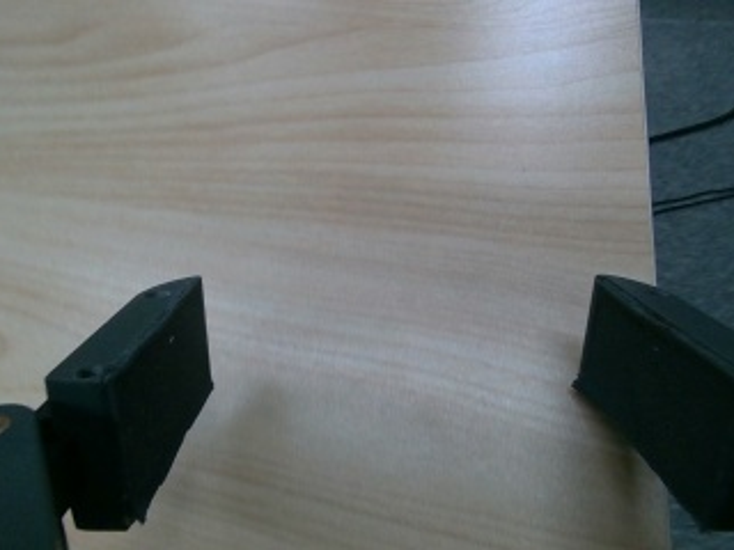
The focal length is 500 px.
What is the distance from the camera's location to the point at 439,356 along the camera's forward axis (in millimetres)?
110

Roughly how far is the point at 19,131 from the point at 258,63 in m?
0.085

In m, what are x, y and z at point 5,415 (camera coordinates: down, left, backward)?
(0.018, 0.046, -0.062)

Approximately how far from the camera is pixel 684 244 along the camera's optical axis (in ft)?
3.172

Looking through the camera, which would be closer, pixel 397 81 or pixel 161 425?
pixel 161 425

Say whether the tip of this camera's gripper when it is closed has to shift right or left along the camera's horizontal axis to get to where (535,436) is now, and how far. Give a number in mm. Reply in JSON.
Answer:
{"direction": "right", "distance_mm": 27}

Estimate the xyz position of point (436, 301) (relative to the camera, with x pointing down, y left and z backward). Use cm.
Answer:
(0.6, -1.6, -11.7)

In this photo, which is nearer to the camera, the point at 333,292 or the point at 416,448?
the point at 416,448

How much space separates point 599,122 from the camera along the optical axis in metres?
0.139

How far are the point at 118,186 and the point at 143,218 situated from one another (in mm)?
17

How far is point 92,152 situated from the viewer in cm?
15.7

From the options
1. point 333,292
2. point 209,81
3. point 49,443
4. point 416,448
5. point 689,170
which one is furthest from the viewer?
point 689,170

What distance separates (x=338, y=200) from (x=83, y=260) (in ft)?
0.237

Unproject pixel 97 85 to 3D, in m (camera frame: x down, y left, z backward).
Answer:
(-0.068, 0.096, -0.174)

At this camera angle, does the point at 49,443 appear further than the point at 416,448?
No

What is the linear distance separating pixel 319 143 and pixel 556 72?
74mm

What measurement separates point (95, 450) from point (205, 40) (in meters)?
0.163

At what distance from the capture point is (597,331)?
0.280ft

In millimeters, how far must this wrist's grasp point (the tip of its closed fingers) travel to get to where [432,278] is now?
13

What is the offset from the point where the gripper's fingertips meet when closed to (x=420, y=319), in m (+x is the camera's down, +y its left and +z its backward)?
(0.004, -0.006, -0.002)

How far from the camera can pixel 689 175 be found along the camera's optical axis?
1.043 m

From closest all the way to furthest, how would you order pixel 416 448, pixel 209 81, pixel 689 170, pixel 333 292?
pixel 416 448
pixel 333 292
pixel 209 81
pixel 689 170

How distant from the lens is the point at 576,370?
0.105 m

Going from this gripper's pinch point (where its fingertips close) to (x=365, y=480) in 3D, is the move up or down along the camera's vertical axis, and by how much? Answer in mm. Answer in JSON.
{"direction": "down", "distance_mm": 34}

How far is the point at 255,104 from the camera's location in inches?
6.27

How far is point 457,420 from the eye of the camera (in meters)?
0.103

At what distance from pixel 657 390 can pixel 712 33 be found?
5.063ft
